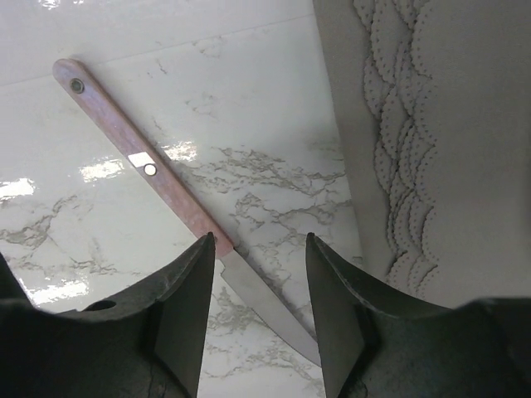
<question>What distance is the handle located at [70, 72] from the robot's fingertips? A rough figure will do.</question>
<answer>11 cm</answer>
